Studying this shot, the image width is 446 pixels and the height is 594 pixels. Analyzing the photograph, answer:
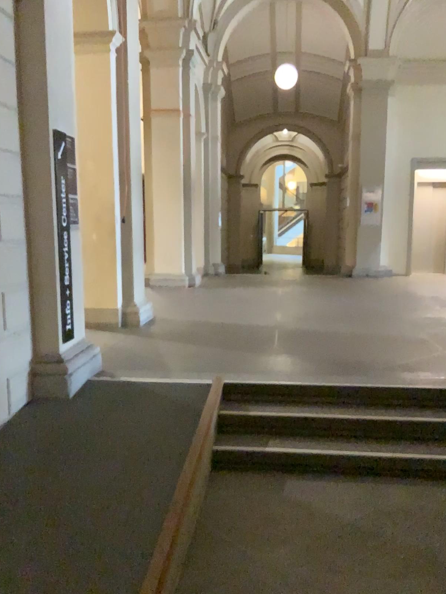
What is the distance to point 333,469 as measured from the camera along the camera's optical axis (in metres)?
3.77

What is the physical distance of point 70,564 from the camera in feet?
7.82

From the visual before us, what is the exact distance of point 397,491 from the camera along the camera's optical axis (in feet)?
11.5

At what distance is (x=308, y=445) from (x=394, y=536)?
1045 millimetres

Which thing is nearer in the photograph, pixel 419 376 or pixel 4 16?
pixel 4 16

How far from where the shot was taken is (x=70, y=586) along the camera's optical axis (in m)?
2.26

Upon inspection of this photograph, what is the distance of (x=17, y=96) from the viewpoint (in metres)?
3.97

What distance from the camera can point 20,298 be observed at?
157 inches

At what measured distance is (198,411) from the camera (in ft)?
12.7

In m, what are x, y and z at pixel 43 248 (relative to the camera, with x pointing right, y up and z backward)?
(-1.27, 0.34, -4.21)

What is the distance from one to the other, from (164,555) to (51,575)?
0.45 m

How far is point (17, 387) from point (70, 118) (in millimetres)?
1941

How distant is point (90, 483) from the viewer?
3004mm

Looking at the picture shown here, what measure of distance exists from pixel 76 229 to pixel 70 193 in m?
0.28

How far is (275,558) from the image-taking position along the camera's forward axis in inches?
110

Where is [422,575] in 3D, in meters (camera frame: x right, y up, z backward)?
(0.91, -1.27, -2.66)

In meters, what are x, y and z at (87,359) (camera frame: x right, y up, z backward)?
(-1.01, -0.46, -4.40)

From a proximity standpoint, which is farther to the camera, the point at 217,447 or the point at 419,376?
the point at 419,376

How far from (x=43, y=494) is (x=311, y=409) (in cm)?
207

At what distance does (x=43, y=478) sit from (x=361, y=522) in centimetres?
169
